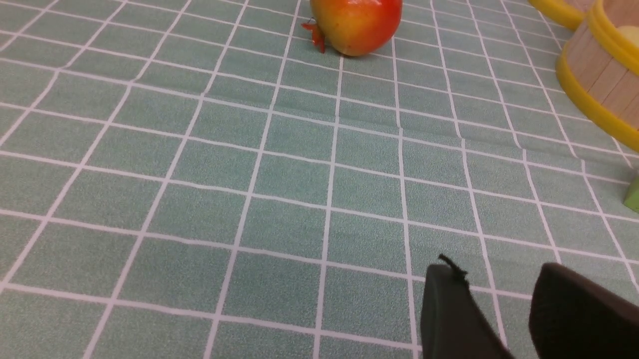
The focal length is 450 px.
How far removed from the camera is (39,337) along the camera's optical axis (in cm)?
19.1

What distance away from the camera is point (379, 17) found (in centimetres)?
36.0

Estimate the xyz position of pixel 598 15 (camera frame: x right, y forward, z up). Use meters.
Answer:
(0.249, 0.409, 0.154)

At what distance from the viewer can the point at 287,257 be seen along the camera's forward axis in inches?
9.56

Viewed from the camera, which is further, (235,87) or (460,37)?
(460,37)

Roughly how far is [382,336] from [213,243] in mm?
99

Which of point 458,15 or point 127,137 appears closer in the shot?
point 127,137

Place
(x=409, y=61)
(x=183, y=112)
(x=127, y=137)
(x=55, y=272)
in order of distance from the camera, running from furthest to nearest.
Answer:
(x=409, y=61), (x=183, y=112), (x=127, y=137), (x=55, y=272)

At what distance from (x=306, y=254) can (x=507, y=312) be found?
0.114m

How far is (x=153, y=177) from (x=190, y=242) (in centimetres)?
5.2

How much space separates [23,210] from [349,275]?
6.77 inches

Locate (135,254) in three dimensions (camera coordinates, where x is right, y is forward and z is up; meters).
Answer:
(-0.094, 0.227, -0.035)

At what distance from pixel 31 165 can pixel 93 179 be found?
0.035 metres

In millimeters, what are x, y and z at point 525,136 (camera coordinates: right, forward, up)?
(164, 368, 40)

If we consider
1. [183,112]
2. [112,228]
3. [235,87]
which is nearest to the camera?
[112,228]

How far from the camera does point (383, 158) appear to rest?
31.4cm

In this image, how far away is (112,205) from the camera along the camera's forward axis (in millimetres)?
244

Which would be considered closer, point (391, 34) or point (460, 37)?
point (391, 34)

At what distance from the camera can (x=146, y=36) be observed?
14.22 inches

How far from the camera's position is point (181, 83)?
0.329 meters

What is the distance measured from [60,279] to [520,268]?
0.247 m

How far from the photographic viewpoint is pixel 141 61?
1.108ft

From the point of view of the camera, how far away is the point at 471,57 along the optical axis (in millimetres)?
445
